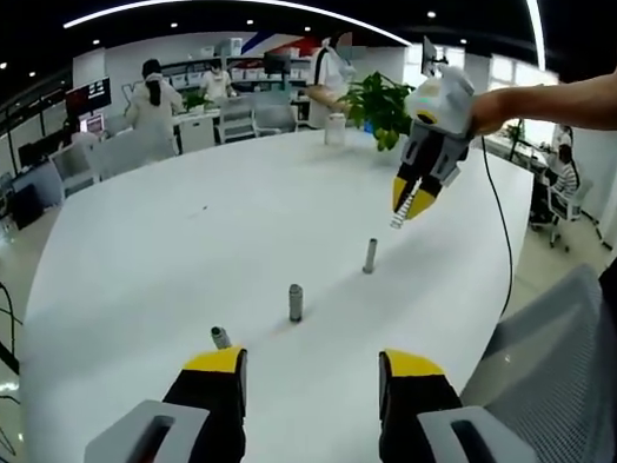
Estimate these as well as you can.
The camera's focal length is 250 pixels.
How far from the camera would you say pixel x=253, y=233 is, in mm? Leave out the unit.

460

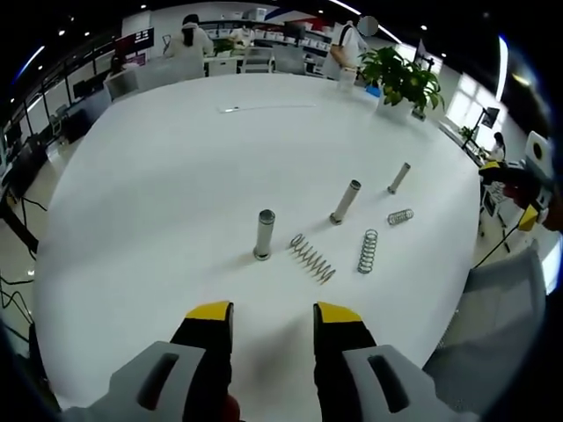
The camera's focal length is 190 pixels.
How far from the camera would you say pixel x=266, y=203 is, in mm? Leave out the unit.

216

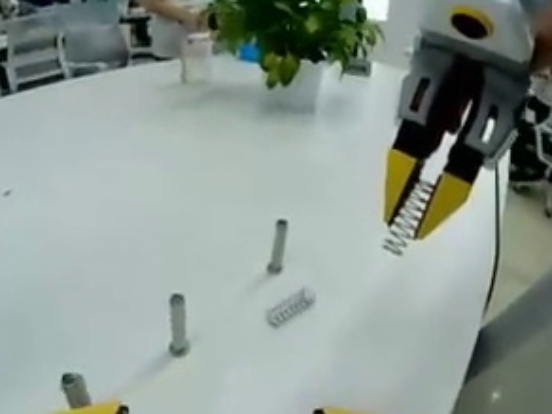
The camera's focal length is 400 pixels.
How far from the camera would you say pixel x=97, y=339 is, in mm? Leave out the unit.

296

